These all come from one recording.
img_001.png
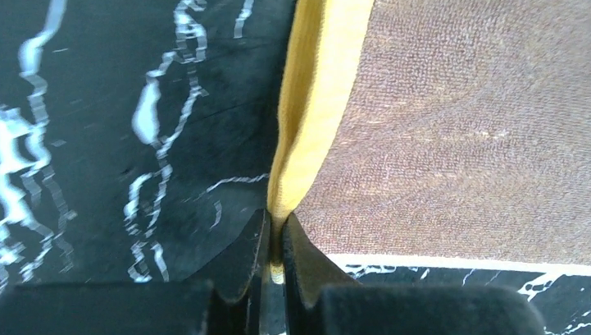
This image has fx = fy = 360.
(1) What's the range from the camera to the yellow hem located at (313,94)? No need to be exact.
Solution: The camera is separated from the yellow hem located at (313,94) by 0.12 m.
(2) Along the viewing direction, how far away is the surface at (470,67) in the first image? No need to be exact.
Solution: From where the picture was taken, the surface at (470,67) in the first image is about 0.14 m away.
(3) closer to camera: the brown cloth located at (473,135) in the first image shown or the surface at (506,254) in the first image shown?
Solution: Comparing the brown cloth located at (473,135) in the first image shown with the surface at (506,254) in the first image shown, the nearer to the camera is the brown cloth located at (473,135) in the first image shown.
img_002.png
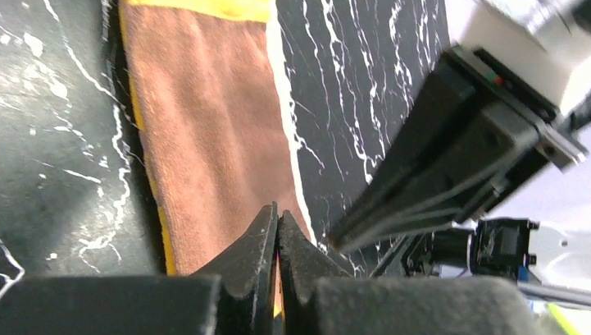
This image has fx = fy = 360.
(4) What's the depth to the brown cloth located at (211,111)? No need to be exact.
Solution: The camera depth at the brown cloth located at (211,111) is 0.22 m.
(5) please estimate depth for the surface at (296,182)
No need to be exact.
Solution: From the viewpoint of this photo, the surface at (296,182) is 0.29 m away.
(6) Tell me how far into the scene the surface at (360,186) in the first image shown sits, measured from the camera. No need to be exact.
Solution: The surface at (360,186) in the first image shown lies at roughly 0.16 m from the camera.
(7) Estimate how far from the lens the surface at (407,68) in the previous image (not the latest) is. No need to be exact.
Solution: The distance between the lens and the surface at (407,68) in the previous image (not the latest) is 0.14 m.
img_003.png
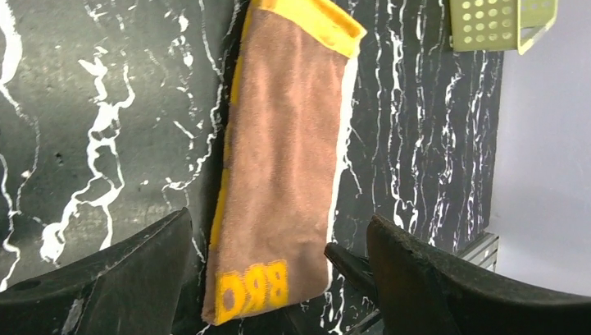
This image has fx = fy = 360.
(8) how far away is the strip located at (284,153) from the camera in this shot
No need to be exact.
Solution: The photo places the strip located at (284,153) at a depth of 0.27 m.
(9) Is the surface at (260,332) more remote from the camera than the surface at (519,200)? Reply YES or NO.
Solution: NO
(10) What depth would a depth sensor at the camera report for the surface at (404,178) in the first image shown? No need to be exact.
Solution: In camera coordinates, the surface at (404,178) in the first image shown has a depth of 0.17 m.
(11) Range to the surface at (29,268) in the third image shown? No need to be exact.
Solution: Judging by eye, the surface at (29,268) in the third image shown is 0.17 m from the camera.
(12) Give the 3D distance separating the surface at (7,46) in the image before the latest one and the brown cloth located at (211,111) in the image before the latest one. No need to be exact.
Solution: A straight line from the surface at (7,46) in the image before the latest one to the brown cloth located at (211,111) in the image before the latest one would be 0.10 m long.
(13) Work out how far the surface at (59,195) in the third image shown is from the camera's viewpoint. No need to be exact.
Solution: From where the picture was taken, the surface at (59,195) in the third image shown is about 0.18 m away.
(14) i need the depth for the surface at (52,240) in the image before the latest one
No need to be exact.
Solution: Judging by eye, the surface at (52,240) in the image before the latest one is 0.17 m from the camera.
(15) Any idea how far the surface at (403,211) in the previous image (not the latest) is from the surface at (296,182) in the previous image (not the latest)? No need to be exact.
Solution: The distance separating the surface at (403,211) in the previous image (not the latest) and the surface at (296,182) in the previous image (not the latest) is roughly 0.11 m.
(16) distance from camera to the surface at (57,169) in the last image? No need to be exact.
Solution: The depth of the surface at (57,169) in the last image is 0.18 m.
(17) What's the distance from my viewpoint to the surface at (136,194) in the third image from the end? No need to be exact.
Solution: The surface at (136,194) in the third image from the end appears at a camera distance of 0.16 m.
